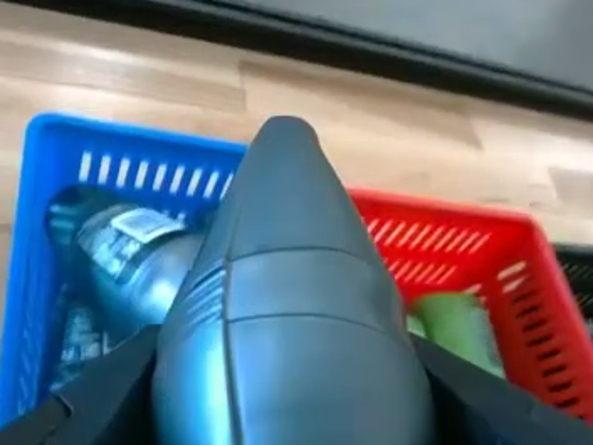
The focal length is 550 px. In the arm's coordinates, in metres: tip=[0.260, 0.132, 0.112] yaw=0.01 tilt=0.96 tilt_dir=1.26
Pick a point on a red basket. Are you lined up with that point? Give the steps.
Red basket: pixel (452, 247)
Where the gripper would land, going straight down: (275, 349)
Gap right in the picture ≈ 0.145 m
Gap up in the picture ≈ 0.102 m
Picture right, in the arm's axes = (cos(yaw), sin(yaw)) = (cos(0.01), sin(0.01)) = (1.000, 0.010)
Picture up, in the arm's axes = (-sin(yaw), cos(yaw)) = (-0.010, 1.000)
Move = gap right × picture right + gap up × picture up = 0.145 × (1.000, 0.010) + 0.102 × (-0.010, 1.000) = (0.144, 0.103) m
Goal = tip + move = (0.260, 0.132) + (0.144, 0.103) = (0.404, 0.235) m
Length of the move = √(0.144² + 0.103²) = 0.177 m
Lined up (within 0.02 m)? 0.177 ≥ 0.02, so no
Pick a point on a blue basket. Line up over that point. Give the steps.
Blue basket: pixel (170, 168)
Where the gripper would land, going straight down: (275, 349)
Gap right in the picture ≈ -0.003 m
Gap up in the picture ≈ 0.100 m
Picture right, in the arm's axes = (cos(yaw), sin(yaw)) = (cos(0.01), sin(0.01)) = (1.000, 0.010)
Picture up, in the arm's axes = (-sin(yaw), cos(yaw)) = (-0.010, 1.000)
Move = gap right × picture right + gap up × picture up = -0.003 × (1.000, 0.010) + 0.100 × (-0.010, 1.000) = (-0.004, 0.100) m
Goal = tip + move = (0.260, 0.132) + (-0.004, 0.100) = (0.256, 0.232) m
Length of the move = √((-0.004)² + 0.100²) = 0.100 m
Lined up before moving (within 0.02 m)? 0.100 ≥ 0.02, so no
